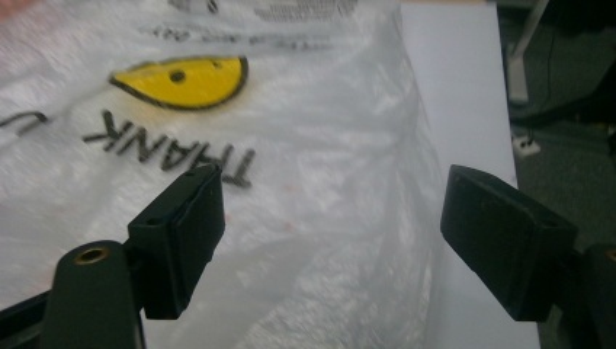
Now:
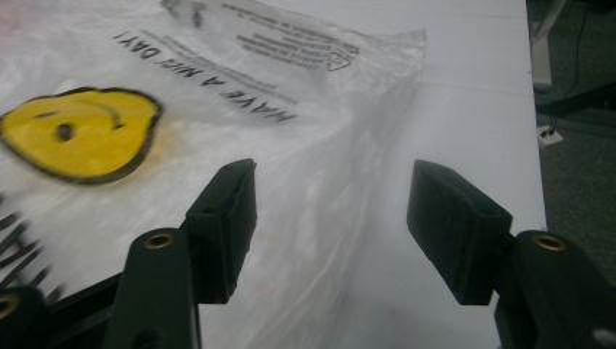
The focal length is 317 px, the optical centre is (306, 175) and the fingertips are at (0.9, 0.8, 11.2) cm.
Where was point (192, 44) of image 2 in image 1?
[214, 25]
